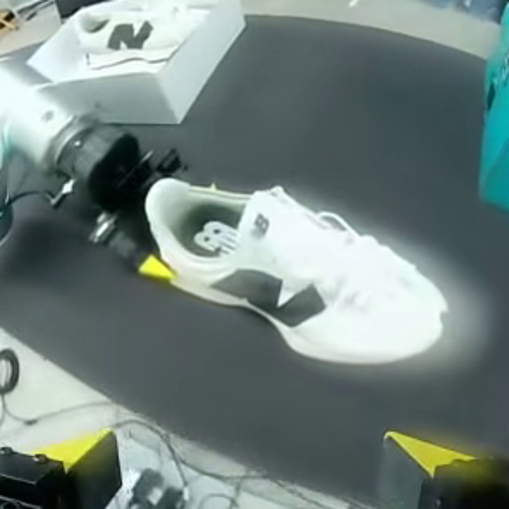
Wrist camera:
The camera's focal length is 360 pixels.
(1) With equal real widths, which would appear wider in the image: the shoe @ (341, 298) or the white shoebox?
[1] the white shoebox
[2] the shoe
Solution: [2] the shoe
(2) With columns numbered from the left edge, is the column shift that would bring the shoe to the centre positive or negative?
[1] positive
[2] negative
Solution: [2] negative
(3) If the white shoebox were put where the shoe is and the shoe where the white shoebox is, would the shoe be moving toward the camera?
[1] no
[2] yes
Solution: [1] no
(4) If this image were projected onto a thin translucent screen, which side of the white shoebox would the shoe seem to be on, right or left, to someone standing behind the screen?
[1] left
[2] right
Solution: [1] left
